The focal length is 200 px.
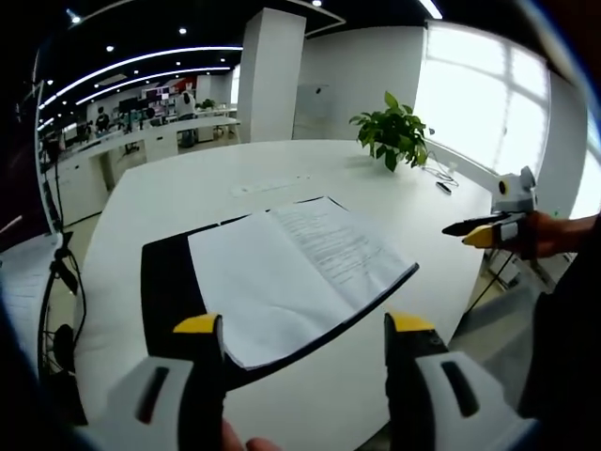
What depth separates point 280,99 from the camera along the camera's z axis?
249.5 cm

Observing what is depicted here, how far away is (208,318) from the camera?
9.1cm

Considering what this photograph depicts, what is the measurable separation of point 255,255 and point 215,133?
5.227 metres

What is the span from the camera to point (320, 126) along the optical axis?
10.337ft

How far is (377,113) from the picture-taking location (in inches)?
30.68

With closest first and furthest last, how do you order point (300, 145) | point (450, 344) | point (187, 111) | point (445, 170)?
point (450, 344) < point (300, 145) < point (445, 170) < point (187, 111)

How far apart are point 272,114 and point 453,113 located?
2.464m

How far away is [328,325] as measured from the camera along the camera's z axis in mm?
242

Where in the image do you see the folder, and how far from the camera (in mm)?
[168,282], 266 mm

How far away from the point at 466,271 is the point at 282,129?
3.049 meters

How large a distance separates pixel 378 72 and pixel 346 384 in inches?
122.75

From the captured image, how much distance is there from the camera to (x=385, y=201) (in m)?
0.595

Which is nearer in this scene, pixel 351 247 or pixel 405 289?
pixel 405 289

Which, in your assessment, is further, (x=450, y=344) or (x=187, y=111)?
(x=187, y=111)

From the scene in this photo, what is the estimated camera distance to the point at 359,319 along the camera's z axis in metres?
0.260

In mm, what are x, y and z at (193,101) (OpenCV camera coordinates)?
(-2401, -2712, 3236)

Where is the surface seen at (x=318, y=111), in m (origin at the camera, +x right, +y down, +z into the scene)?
(0.266, -1.961, 3.001)

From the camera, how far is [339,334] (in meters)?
0.241
